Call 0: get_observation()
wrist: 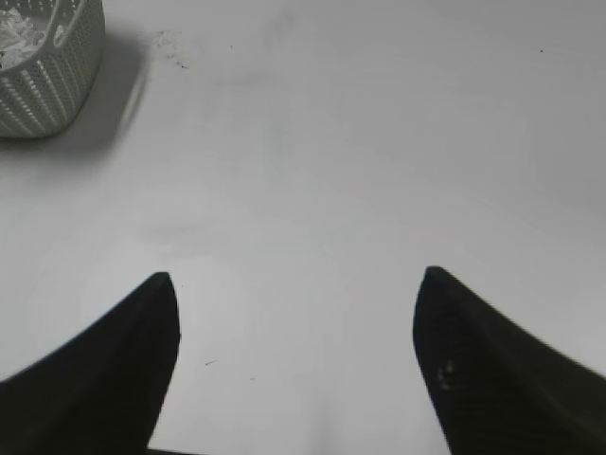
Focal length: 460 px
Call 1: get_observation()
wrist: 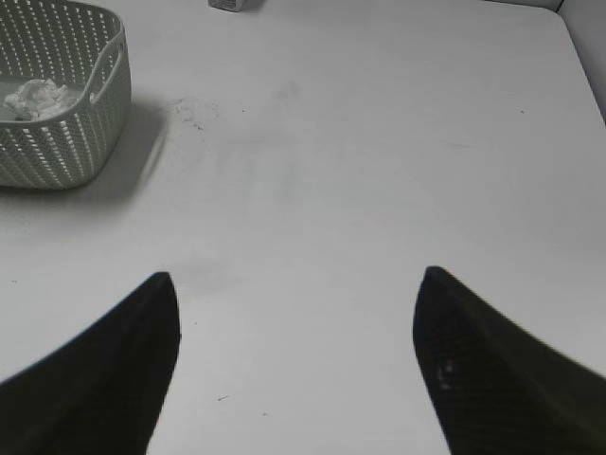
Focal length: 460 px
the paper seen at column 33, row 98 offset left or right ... 23.0 cm to the left
